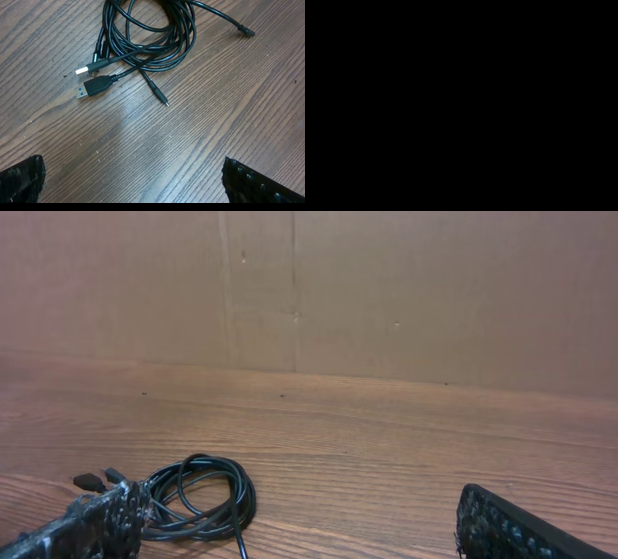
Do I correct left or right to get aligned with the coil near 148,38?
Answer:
Right, I think.
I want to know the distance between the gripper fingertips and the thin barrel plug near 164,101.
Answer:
152 millimetres from the fingertips.
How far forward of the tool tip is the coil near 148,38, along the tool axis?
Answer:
Estimated 189 millimetres.
